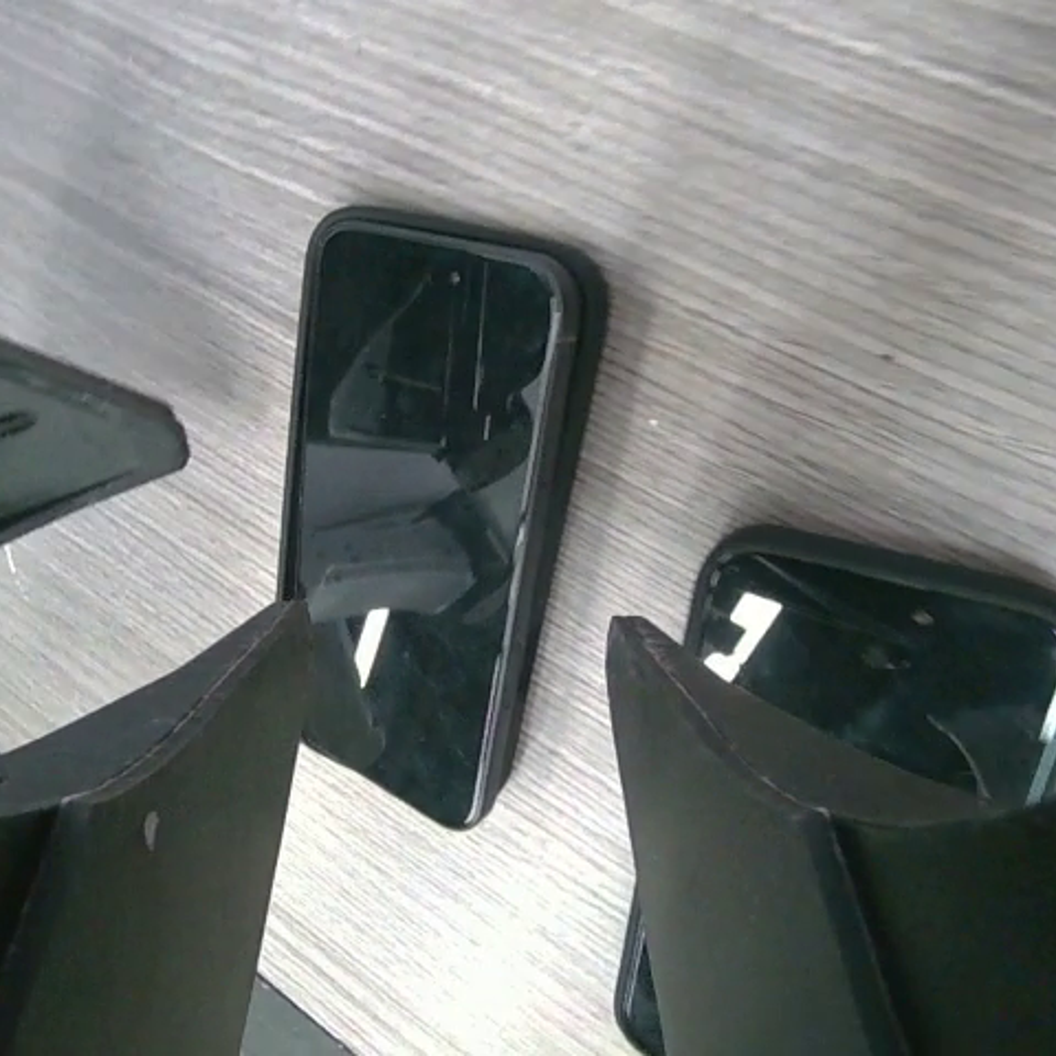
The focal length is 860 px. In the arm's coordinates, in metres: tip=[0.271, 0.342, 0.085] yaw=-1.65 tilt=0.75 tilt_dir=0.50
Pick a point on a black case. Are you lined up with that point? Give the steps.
Black case: at (425, 229)
Going straight down, the gripper lands at: (586, 537)
Gap right in the image ≈ -0.037 m
Gap up in the image ≈ 0.070 m
Image right, in the arm's axes = (cos(yaw), sin(yaw)) = (cos(-1.65), sin(-1.65)) = (-0.079, -0.997)
Image up, in the arm's axes = (-sin(yaw), cos(yaw)) = (0.997, -0.079)
Move = gap right · image right + gap up · image up = -0.037 · (-0.079, -0.997) + 0.070 · (0.997, -0.079) = (0.073, 0.031) m
Goal = tip + move = (0.271, 0.342) + (0.073, 0.031) = (0.344, 0.373) m
Distance to move = √(0.073² + 0.031²) = 0.079 m
Lined up (within 0.02 m)? 0.079 ≥ 0.02, so no
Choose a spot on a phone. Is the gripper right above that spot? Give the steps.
Phone: at (449, 335)
Going straight down, the gripper lands at: (586, 537)
Gap right in the image ≈ -0.030 m
Gap up in the image ≈ 0.048 m
Image right, in the arm's axes = (cos(yaw), sin(yaw)) = (cos(-1.65), sin(-1.65)) = (-0.079, -0.997)
Image up, in the arm's axes = (-sin(yaw), cos(yaw)) = (0.997, -0.079)
Move = gap right · image right + gap up · image up = -0.030 · (-0.079, -0.997) + 0.048 · (0.997, -0.079) = (0.050, 0.026) m
Goal = tip + move = (0.271, 0.342) + (0.050, 0.026) = (0.321, 0.368) m
Distance to move = √(0.050² + 0.026²) = 0.056 m
Lined up (within 0.02 m)? 0.056 ≥ 0.02, so no
